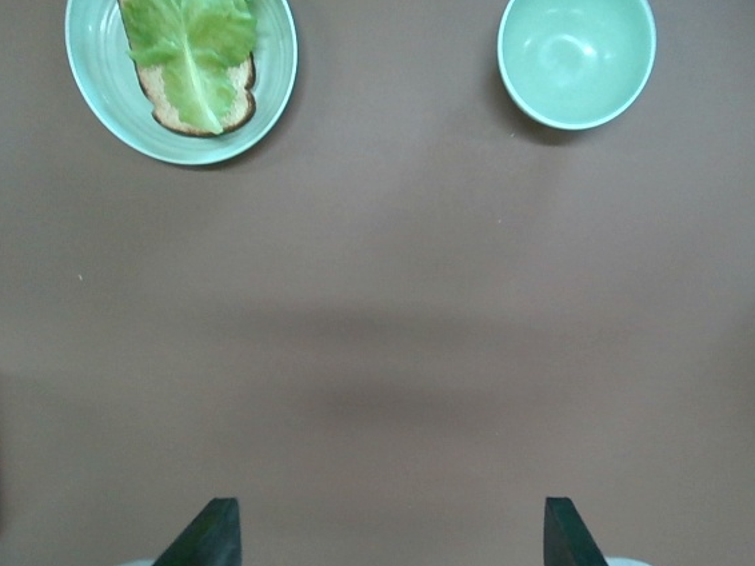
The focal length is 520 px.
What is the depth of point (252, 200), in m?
0.499
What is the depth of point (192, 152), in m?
0.476
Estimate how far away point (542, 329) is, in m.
0.530
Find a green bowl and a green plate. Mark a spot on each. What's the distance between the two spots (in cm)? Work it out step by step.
Green bowl: at (576, 47), depth ≈ 46.7 cm
Green plate: at (96, 44), depth ≈ 45.8 cm
Gap across the image ≈ 43.2 cm
Depth gap = 46.7 - 45.8 = 0.9 cm
Straight-line distance = √(gap across the image² + depth gap²) = √(43.2² + 0.9²) = 43.2 cm
